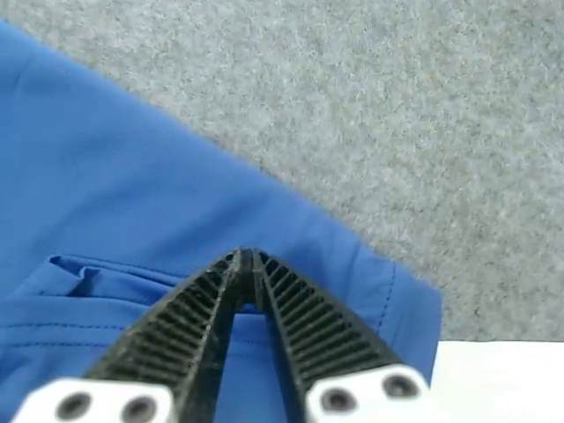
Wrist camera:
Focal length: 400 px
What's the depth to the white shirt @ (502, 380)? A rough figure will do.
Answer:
7 inches
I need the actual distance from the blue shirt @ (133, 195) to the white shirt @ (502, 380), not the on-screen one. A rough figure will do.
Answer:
7 inches
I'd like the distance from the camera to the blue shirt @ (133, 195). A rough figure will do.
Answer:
6 inches
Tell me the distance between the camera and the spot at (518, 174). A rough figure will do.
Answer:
8 inches
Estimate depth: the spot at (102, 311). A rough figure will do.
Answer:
6 inches
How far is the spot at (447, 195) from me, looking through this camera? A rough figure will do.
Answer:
8 inches
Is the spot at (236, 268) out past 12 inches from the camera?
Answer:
No
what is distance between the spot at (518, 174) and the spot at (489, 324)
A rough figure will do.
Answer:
3 inches
